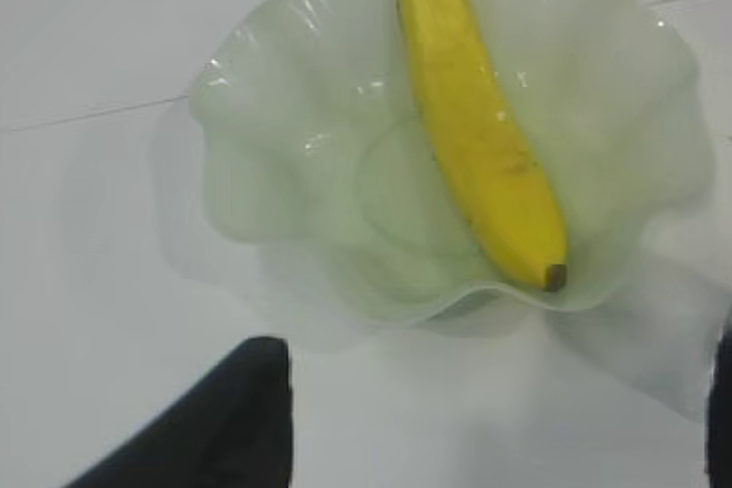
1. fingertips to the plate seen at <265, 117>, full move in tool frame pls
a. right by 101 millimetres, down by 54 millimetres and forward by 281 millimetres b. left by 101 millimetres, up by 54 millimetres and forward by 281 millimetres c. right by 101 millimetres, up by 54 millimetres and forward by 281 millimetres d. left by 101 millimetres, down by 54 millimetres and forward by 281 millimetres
d.
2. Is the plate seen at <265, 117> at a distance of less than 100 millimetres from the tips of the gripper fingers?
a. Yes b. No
b.
